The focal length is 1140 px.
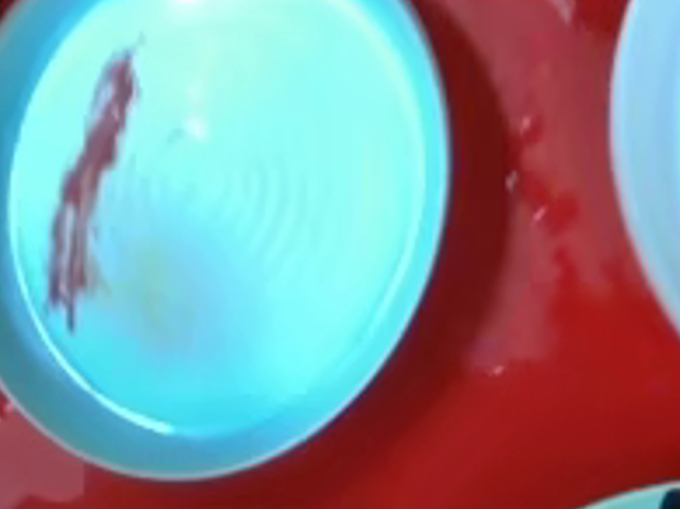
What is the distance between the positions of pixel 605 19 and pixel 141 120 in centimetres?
15.5

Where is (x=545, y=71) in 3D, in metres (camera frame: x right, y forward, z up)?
(0.058, 0.331, 0.053)

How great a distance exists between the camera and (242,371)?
1.182 feet

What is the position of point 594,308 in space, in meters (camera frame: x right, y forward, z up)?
(0.067, 0.320, -0.014)

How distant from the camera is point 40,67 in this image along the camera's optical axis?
0.393 m

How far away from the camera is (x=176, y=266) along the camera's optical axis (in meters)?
0.373

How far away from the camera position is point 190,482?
0.366 meters

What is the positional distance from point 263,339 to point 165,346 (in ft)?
0.118

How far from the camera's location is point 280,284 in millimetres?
357

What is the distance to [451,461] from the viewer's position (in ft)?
1.091

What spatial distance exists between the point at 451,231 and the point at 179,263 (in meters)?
0.092

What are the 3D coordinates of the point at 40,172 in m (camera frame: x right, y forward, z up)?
(-0.108, 0.396, 0.029)

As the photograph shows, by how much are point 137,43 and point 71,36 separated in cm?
2.6

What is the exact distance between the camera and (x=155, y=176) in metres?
0.379

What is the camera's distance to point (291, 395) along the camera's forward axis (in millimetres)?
353

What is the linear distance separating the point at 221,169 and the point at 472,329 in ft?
0.317

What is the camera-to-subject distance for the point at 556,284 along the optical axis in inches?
12.80

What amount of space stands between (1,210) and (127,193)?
0.052 metres
